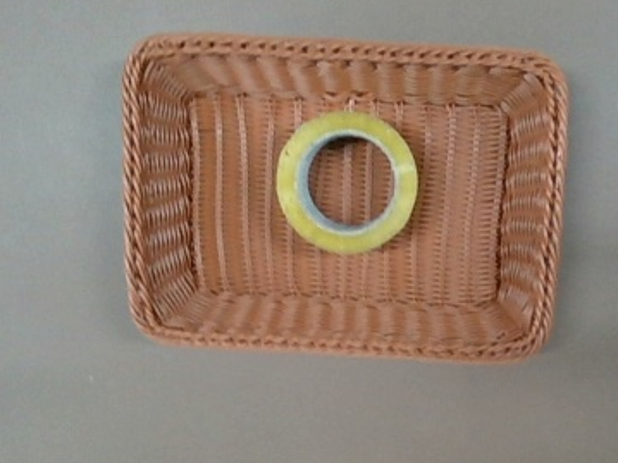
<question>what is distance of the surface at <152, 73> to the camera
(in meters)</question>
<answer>0.558 m</answer>
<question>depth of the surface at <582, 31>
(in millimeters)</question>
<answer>551 mm</answer>
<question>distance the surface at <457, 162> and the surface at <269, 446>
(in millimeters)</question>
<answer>309 mm</answer>
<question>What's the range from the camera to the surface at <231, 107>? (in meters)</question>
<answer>0.594 m</answer>
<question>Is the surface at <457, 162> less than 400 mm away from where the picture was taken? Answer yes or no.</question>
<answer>No</answer>
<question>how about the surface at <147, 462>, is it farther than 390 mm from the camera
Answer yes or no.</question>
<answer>Yes</answer>
